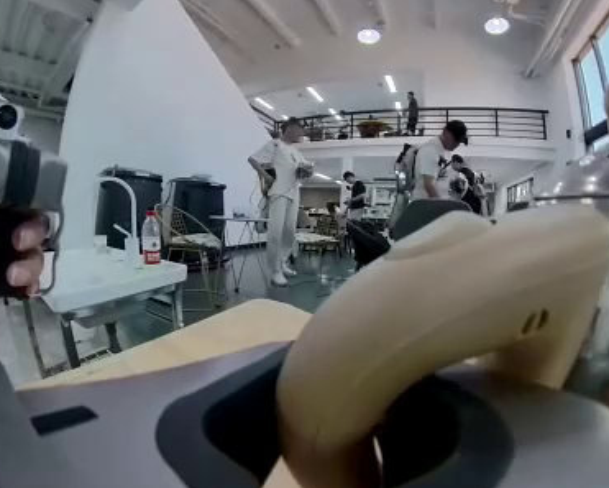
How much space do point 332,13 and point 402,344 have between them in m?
6.291

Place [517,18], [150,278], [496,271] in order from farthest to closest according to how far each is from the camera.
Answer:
[517,18] → [150,278] → [496,271]

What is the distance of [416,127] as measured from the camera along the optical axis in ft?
16.248

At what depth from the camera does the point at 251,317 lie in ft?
2.218

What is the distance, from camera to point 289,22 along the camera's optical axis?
445.8 centimetres

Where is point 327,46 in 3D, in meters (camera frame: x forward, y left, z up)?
(4.901, -0.446, 4.727)

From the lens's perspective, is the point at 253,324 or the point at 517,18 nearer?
the point at 253,324

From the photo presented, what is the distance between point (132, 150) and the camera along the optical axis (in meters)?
2.204

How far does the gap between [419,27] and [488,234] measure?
6664mm

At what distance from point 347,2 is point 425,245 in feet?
20.597

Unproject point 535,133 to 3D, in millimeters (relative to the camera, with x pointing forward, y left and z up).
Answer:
(3742, -5033, 2338)

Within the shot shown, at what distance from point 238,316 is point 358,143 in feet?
18.912

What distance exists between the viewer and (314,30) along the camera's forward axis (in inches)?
183.60

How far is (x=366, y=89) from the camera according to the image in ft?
16.978

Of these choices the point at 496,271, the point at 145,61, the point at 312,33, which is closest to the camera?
the point at 496,271

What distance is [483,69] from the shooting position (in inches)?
151.09

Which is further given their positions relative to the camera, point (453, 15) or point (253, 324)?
point (453, 15)

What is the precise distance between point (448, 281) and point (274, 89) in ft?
22.934

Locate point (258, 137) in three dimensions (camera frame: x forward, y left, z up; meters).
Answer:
(4.143, 0.843, 1.868)

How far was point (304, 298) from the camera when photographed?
2.223 meters

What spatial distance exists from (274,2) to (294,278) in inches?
220.91

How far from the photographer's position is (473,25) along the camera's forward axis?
331.4cm

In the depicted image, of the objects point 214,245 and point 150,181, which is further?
point 150,181
